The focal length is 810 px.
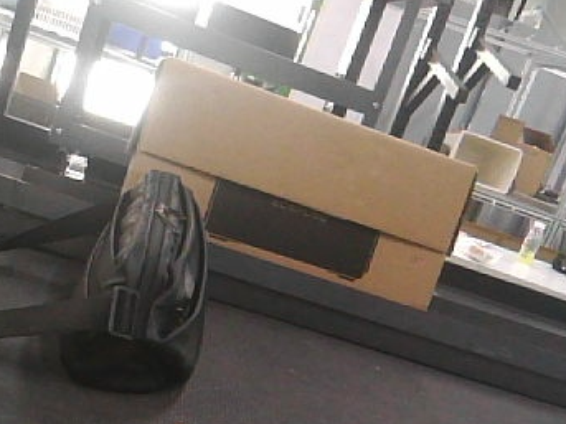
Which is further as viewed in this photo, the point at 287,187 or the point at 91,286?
the point at 287,187

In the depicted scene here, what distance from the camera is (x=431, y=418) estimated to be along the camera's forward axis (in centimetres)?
93.7

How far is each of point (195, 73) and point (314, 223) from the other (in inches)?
10.12

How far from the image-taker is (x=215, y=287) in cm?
108.3

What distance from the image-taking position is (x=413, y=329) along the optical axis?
1.123m

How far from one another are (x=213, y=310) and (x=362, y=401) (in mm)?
242

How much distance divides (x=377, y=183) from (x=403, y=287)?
0.506ft

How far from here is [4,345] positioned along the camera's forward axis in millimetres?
765

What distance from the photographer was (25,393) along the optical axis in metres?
0.689

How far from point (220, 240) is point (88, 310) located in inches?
14.72

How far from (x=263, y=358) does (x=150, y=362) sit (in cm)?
19.5

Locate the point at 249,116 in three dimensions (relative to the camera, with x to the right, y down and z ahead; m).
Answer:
(-0.044, -0.126, 1.087)

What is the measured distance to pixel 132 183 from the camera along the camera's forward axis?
103.0 centimetres

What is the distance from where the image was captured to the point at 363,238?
113.1cm

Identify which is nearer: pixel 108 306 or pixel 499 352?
pixel 108 306

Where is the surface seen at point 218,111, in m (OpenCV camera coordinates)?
(-0.085, -0.132, 1.079)

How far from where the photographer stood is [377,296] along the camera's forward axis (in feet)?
3.696

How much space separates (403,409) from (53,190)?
559 millimetres

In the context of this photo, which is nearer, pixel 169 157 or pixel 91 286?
pixel 91 286

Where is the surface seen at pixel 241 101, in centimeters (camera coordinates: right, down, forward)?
(-5.5, -14.5, 108.3)

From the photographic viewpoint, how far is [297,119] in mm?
1091
